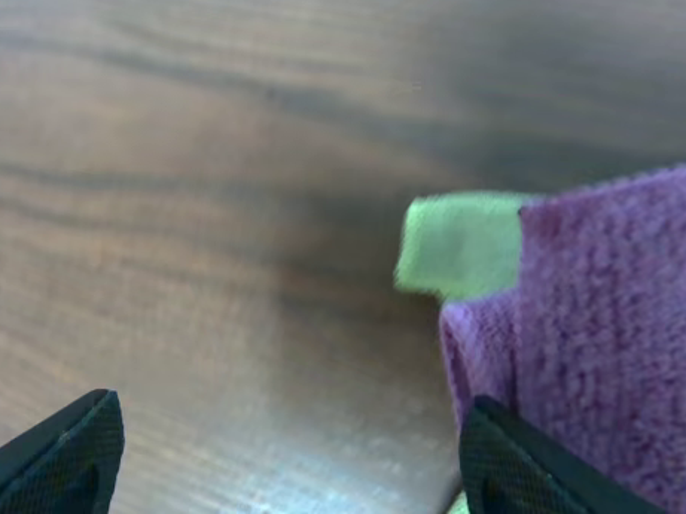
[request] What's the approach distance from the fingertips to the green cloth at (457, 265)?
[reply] 7 cm
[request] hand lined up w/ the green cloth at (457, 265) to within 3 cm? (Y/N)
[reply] N
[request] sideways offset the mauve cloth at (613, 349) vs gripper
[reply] Right 6 cm
